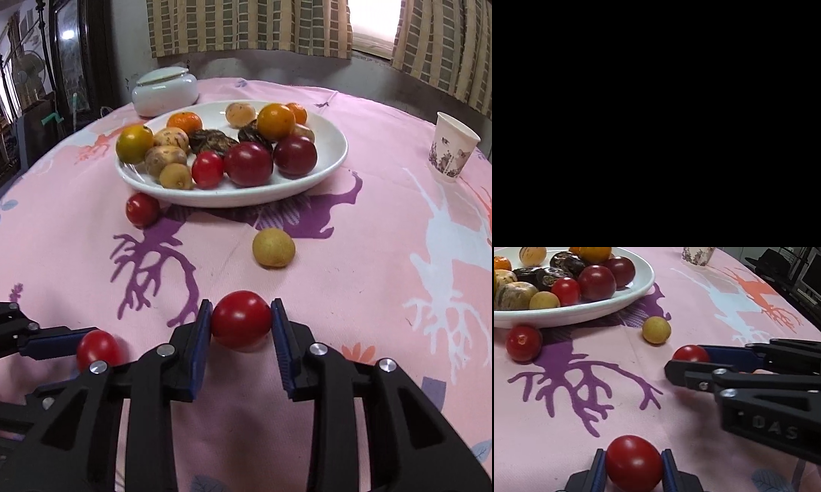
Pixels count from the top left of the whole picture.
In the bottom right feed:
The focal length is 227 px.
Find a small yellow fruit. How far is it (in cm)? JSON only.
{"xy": [655, 330], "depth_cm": 19.3}
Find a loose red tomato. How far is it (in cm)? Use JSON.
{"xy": [523, 343], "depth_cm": 15.0}
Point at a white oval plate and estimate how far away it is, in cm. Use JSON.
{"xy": [558, 320], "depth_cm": 16.5}
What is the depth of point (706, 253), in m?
0.351
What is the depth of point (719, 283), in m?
0.351
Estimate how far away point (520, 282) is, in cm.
17.4
